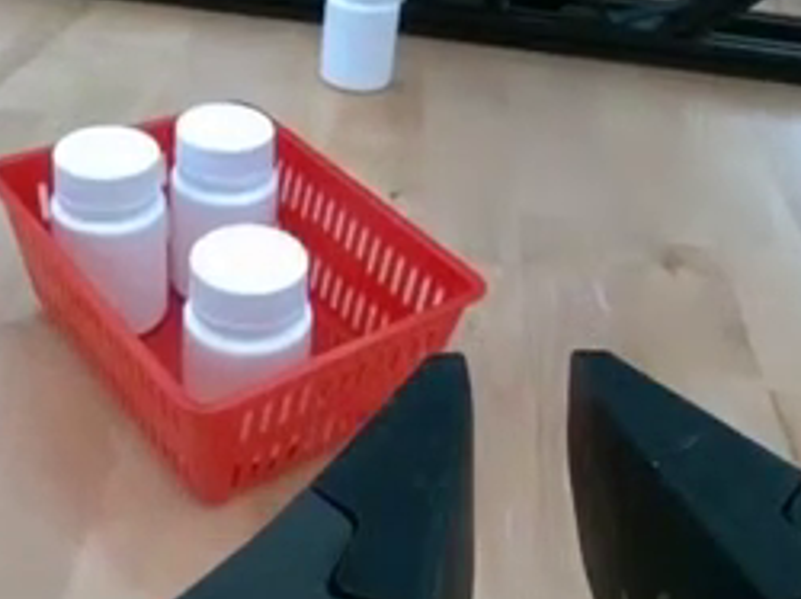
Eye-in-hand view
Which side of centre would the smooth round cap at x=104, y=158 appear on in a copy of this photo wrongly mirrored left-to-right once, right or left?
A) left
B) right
B
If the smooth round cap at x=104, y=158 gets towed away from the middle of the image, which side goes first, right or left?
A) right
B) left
B
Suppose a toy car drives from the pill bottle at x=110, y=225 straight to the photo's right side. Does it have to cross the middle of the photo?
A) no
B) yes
B
